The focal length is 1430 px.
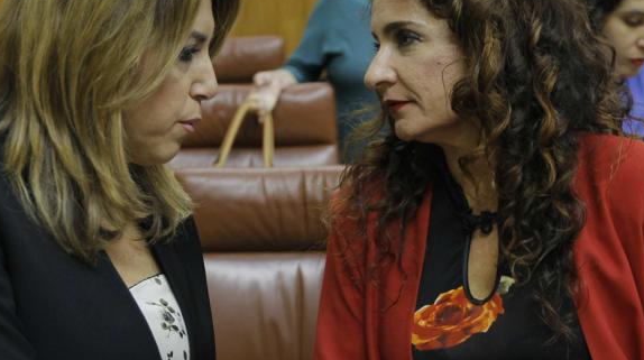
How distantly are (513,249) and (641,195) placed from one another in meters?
0.15

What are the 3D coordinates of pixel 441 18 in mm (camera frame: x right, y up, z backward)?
(126, 171, -1514)

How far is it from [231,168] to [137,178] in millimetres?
997

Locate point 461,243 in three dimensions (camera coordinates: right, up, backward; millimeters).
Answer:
(153, -70, -1562)

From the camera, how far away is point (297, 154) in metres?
3.90

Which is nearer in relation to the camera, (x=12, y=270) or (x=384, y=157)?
(x=12, y=270)

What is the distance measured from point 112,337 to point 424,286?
38 cm

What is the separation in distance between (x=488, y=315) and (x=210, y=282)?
0.97m

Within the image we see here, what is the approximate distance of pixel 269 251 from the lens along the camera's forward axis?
246 centimetres

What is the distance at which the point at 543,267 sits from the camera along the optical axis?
149 centimetres

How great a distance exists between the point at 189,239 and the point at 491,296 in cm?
32

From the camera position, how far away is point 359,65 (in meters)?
3.89

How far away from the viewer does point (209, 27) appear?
56.3 inches

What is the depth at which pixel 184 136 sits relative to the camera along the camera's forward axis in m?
1.46

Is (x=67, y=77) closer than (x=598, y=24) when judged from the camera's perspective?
Yes

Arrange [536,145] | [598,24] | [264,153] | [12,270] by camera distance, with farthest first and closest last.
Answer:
1. [264,153]
2. [598,24]
3. [536,145]
4. [12,270]

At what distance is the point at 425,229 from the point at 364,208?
0.08 metres

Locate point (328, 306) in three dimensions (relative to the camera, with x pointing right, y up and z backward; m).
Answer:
(0.01, -0.14, -1.61)

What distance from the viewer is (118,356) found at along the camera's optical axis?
132 centimetres

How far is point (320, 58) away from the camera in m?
3.98

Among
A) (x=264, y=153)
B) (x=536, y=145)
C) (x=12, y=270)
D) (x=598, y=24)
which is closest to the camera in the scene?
(x=12, y=270)

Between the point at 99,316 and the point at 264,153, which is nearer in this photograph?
the point at 99,316

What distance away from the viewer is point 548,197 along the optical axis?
4.93ft
